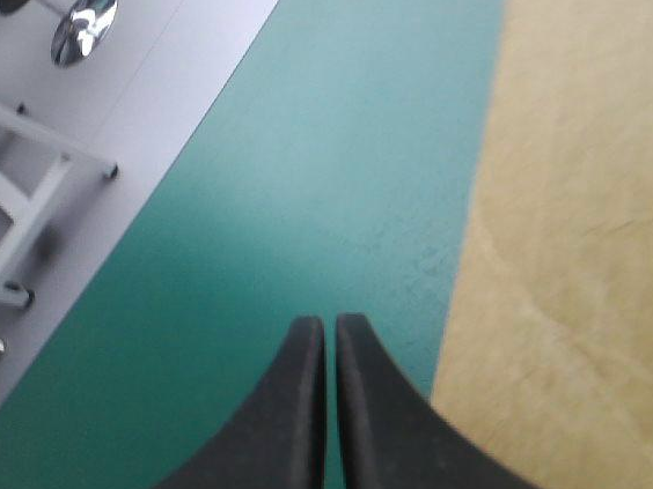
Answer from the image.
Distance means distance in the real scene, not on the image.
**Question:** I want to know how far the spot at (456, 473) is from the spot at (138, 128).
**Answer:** Around 351 cm

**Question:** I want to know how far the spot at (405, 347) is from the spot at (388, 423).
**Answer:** Around 34 cm

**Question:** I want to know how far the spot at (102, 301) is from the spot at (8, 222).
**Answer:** Around 332 cm

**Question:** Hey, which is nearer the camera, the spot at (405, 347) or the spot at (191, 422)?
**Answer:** The spot at (405, 347)

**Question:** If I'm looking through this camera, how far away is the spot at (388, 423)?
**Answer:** Around 8 cm

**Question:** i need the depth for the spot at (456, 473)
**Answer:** Around 7 cm

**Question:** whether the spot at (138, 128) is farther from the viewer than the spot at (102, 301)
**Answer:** Yes

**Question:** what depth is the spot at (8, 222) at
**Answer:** Around 348 cm

